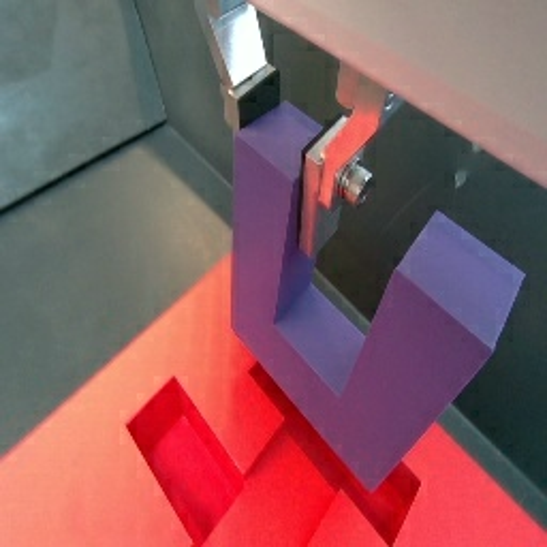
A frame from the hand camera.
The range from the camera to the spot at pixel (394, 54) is 3 inches.
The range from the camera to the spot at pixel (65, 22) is 14 inches.
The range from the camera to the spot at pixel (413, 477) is 7 inches.
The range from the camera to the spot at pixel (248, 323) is 7 inches.
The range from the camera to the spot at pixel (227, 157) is 14 inches.
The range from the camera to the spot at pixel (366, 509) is 8 inches.
